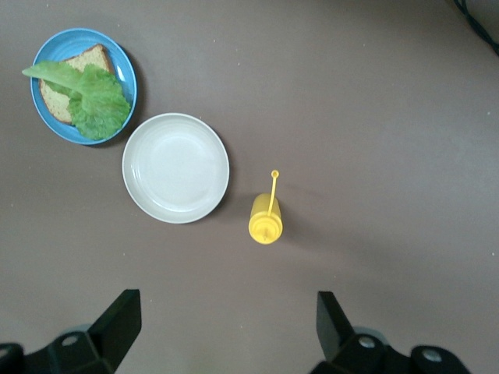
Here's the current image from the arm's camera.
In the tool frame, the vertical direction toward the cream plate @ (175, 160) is up.
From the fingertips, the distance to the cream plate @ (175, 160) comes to 0.430 metres.
